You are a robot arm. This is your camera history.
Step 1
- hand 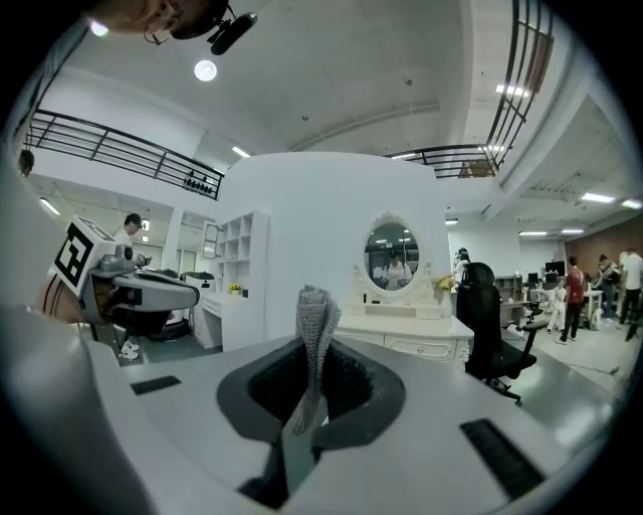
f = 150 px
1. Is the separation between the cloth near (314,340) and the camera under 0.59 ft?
Yes
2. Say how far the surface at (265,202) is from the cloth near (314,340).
7.7 ft
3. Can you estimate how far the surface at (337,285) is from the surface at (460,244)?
11.4 ft
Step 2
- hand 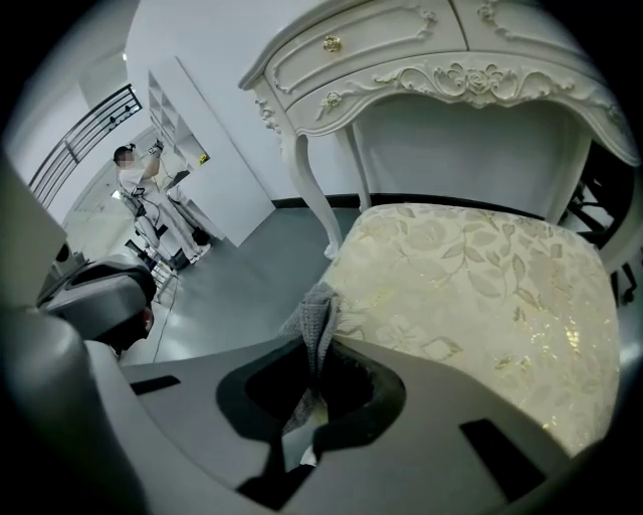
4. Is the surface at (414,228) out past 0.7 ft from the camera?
No
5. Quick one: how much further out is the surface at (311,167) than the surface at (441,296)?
2.6 ft
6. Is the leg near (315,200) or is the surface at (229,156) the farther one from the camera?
The surface at (229,156)
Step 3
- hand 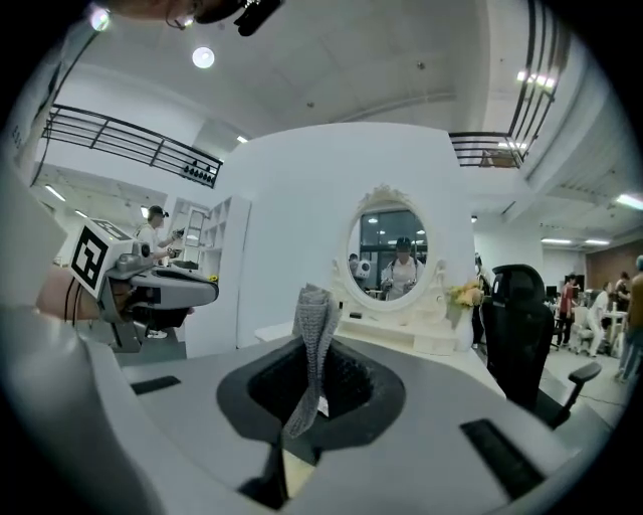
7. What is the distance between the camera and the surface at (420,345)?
1.7 ft
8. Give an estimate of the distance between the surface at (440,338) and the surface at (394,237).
1.8 ft
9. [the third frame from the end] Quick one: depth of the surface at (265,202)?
7.0 ft
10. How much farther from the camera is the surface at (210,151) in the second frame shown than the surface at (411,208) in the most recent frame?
0.7 ft
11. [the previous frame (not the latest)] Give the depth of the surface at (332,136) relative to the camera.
2.2 ft
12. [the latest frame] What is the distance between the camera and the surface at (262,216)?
4.9 ft
